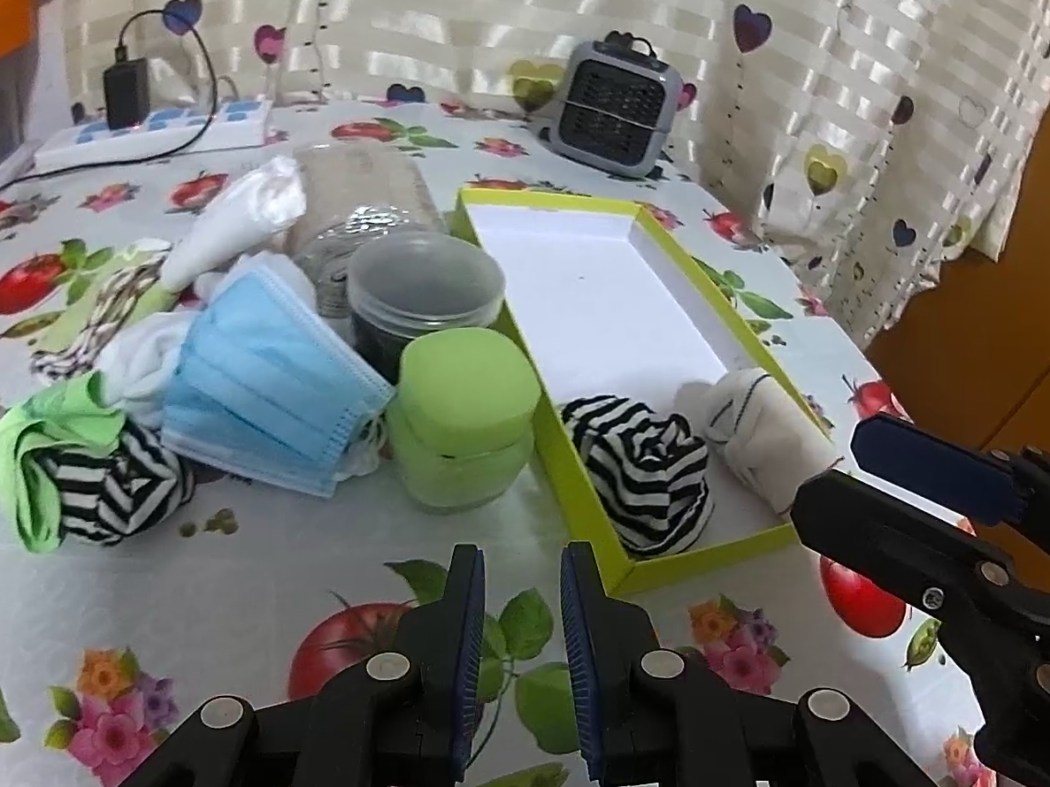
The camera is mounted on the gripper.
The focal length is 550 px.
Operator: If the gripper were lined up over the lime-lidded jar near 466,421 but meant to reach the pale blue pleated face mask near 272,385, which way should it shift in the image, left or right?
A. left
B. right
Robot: A
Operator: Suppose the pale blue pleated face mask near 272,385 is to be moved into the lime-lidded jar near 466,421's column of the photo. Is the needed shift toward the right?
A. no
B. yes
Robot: B
